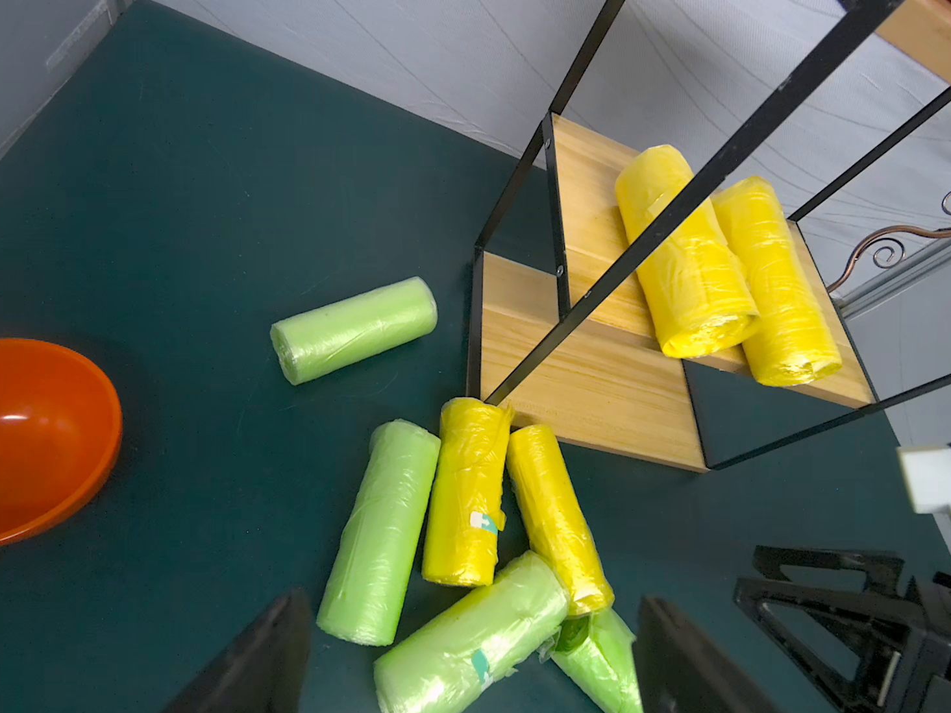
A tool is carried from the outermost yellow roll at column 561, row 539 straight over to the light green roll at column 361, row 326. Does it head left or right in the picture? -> left
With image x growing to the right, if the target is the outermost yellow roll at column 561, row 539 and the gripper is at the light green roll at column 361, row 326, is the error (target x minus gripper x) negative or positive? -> positive
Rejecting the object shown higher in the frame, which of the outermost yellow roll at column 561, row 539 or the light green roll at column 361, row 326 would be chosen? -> the outermost yellow roll
